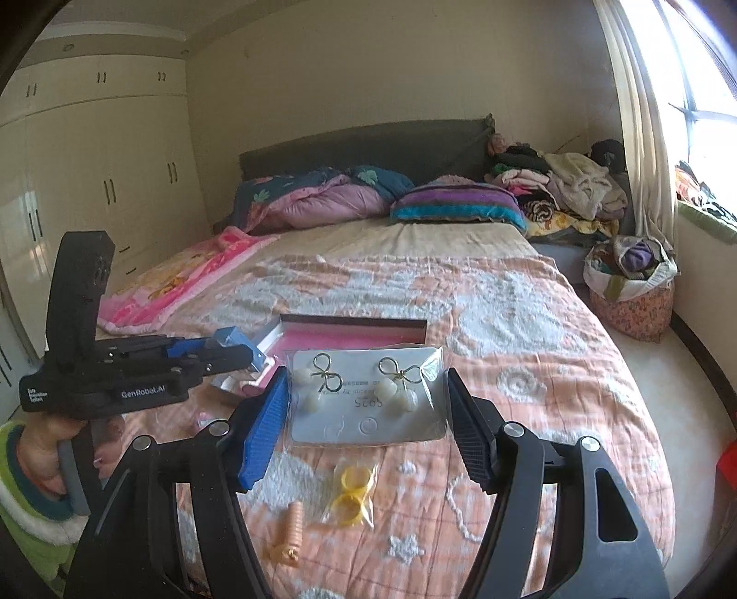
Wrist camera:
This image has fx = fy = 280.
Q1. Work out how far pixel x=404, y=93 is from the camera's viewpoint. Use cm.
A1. Pixel x=404, y=93 has a depth from the camera of 180.7 cm.

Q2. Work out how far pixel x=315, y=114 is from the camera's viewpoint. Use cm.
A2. Pixel x=315, y=114 has a depth from the camera of 203.0 cm.

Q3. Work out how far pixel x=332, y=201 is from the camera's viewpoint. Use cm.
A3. Pixel x=332, y=201 has a depth from the camera of 140.3 cm.

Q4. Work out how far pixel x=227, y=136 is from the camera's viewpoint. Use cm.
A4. Pixel x=227, y=136 has a depth from the camera of 222.3 cm.

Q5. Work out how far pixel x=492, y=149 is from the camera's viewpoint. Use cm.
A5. Pixel x=492, y=149 has a depth from the camera of 165.4 cm.

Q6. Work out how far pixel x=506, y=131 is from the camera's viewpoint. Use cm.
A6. Pixel x=506, y=131 has a depth from the camera of 170.8 cm.

